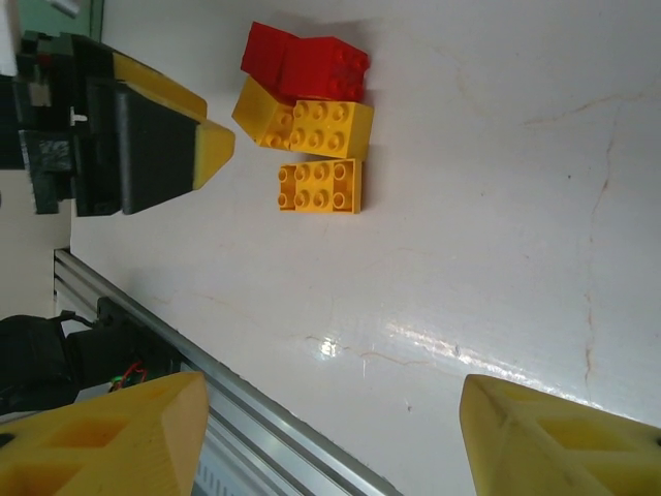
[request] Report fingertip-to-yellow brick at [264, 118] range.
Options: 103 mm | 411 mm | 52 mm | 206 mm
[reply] 206 mm
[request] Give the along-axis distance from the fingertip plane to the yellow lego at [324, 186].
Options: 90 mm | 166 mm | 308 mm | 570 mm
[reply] 166 mm
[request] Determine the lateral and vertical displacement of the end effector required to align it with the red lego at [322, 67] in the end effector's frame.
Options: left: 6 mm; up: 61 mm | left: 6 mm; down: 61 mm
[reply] left: 6 mm; up: 61 mm
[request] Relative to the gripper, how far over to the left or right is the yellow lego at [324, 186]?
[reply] left: 5 mm
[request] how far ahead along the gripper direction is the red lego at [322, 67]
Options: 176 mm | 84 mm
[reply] 176 mm
